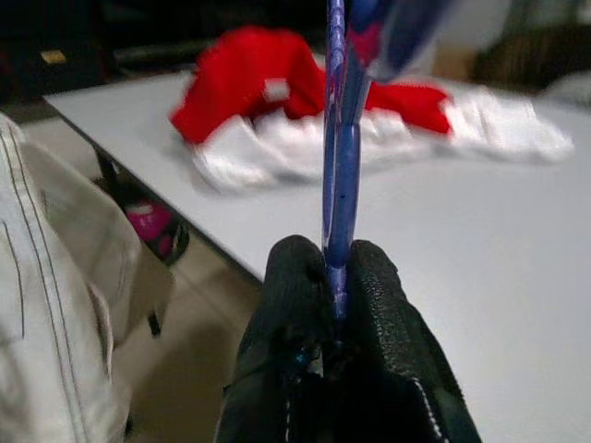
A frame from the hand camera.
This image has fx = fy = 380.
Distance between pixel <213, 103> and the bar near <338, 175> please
15.4 inches
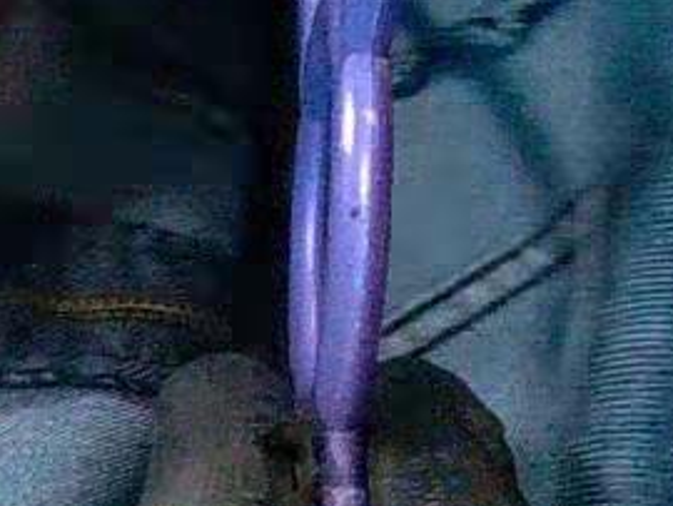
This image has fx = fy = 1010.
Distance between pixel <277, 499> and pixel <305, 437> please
0.3 inches
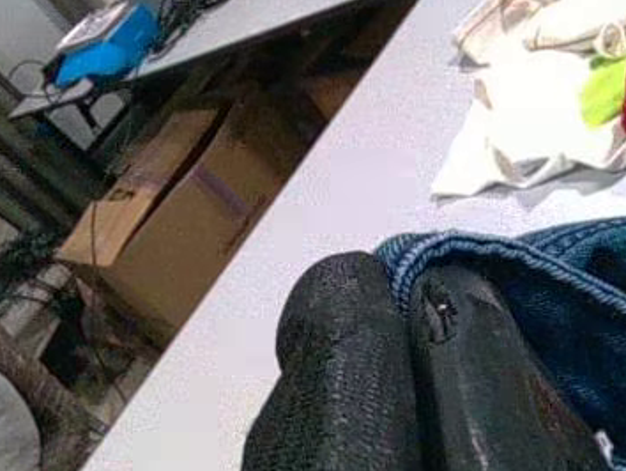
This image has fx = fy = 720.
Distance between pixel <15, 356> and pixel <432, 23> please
32.7 inches
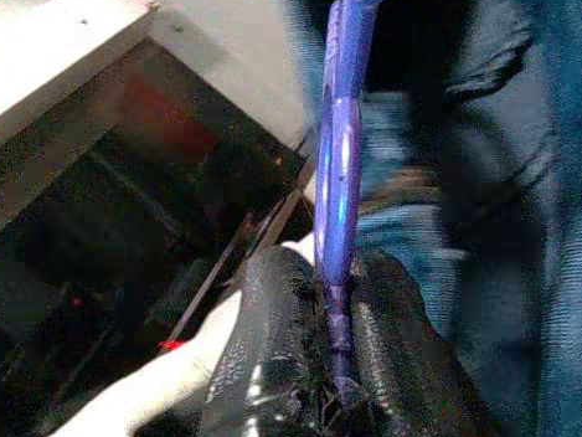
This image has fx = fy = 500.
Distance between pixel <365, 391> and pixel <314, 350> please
0.3 inches
